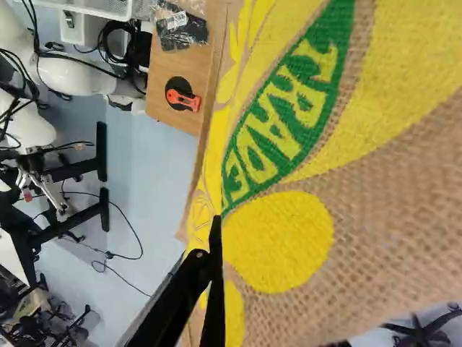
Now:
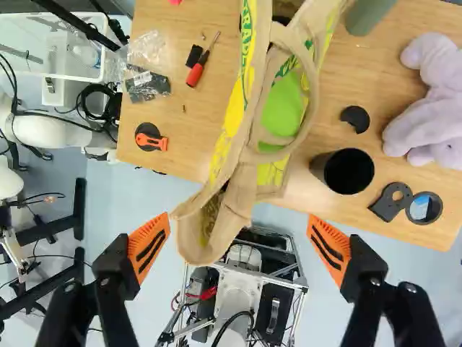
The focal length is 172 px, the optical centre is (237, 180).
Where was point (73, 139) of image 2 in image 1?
[98, 86]
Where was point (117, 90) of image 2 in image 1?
[140, 29]
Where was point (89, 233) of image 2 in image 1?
[112, 175]
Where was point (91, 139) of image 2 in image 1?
[115, 87]
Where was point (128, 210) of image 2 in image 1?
[148, 159]
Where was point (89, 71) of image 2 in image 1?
[111, 4]
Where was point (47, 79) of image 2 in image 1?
[65, 11]
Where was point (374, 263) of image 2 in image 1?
on the gripper
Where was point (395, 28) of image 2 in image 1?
out of view
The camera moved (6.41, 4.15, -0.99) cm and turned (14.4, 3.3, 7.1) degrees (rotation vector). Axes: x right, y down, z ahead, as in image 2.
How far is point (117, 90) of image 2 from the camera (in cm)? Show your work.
Same point in image 1: (140, 29)
Lens distortion: too large to triangulate
Depth by eye ≈ 76.7 cm
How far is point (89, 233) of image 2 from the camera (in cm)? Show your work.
Same point in image 1: (112, 175)
Lens distortion: small
With the camera's turn undone = (112, 175) rotated by (-14.4, -3.3, -7.1) degrees = (94, 237)
Disparity in x = 94 - 89 = 5 px, too small to triangulate
Depth by eye ≈ 152.7 cm
